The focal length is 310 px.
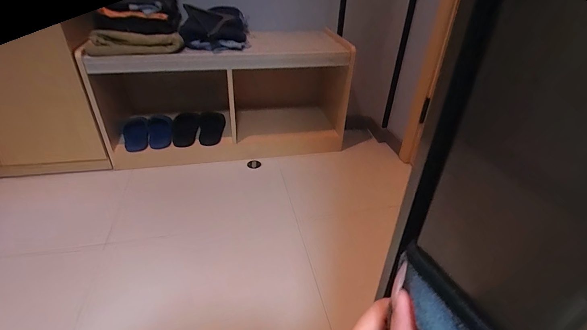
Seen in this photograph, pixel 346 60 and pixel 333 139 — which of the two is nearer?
pixel 346 60

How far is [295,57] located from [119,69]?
24.13 inches

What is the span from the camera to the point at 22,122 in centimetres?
110.2

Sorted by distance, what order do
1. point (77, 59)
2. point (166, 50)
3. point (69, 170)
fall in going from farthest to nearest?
point (69, 170) > point (166, 50) > point (77, 59)

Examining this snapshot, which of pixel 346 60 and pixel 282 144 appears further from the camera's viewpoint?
pixel 282 144

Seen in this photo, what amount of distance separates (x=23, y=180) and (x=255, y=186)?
2.960 feet

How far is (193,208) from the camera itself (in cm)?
138.2

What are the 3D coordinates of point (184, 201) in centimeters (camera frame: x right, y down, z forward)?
(-47.8, 16.2, 137.6)

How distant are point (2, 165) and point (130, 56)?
25.89 inches

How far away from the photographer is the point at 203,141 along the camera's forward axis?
1.29 m

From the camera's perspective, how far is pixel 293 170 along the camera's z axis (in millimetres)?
1335

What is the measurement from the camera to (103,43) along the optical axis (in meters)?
0.99

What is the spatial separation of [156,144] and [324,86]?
756 mm

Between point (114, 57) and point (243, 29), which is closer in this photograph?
point (114, 57)

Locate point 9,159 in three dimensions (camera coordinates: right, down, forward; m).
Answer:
(-1.042, -0.020, 1.149)

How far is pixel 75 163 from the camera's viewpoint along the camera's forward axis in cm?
121.6

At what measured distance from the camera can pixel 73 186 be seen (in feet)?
4.17

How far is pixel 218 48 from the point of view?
1133 millimetres

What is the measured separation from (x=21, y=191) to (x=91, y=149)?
32.1 cm

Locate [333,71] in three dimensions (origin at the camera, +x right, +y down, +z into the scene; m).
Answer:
(0.164, -0.379, 1.270)

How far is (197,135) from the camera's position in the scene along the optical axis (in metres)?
1.27

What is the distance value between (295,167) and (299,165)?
19 mm

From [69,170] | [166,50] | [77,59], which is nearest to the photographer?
[77,59]
